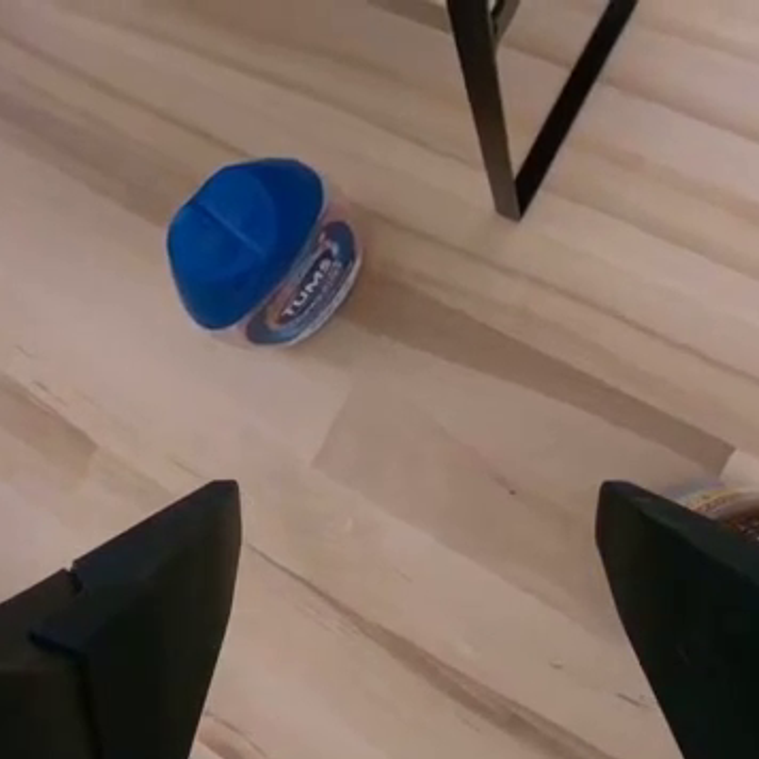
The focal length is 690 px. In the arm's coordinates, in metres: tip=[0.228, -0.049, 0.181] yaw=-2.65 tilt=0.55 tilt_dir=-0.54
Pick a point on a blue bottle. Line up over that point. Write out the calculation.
Blue bottle: pixel (256, 254)
Going straight down, the gripper lands at: (524, 476)
Gap right in the picture ≈ -0.082 m
Gap up in the picture ≈ 0.077 m
Picture right, in the arm's axes = (cos(yaw), sin(yaw)) = (cos(-2.65), sin(-2.65)) = (-0.882, -0.472)
Picture up, in the arm's axes = (-sin(yaw), cos(yaw)) = (0.472, -0.882)
Move = gap right × picture right + gap up × picture up = -0.082 × (-0.882, -0.472) + 0.077 × (0.472, -0.882) = (0.109, -0.029) m
Goal = tip + move = (0.228, -0.049) + (0.109, -0.029) = (0.337, -0.078) m
Distance to move = √(0.109² + (-0.029)²) = 0.113 m
Lined up before moving (within 0.02 m)? 0.113 ≥ 0.02, so no
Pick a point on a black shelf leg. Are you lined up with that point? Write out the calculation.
Black shelf leg: pixel (485, 103)
Going straight down, the gripper lands at: (524, 476)
Gap right in the picture ≈ -0.001 m
Gap up in the picture ≈ 0.109 m
Picture right, in the arm's axes = (cos(yaw), sin(yaw)) = (cos(-2.65), sin(-2.65)) = (-0.882, -0.472)
Picture up, in the arm's axes = (-sin(yaw), cos(yaw)) = (0.472, -0.882)
Move = gap right × picture right + gap up × picture up = -0.001 × (-0.882, -0.472) + 0.109 × (0.472, -0.882) = (0.052, -0.096) m
Goal = tip + move = (0.228, -0.049) + (0.052, -0.096) = (0.280, -0.145) m
Distance to move = √(0.052² + (-0.096)²) = 0.109 m
Lined up (within 0.02 m)? 0.109 ≥ 0.02, so no
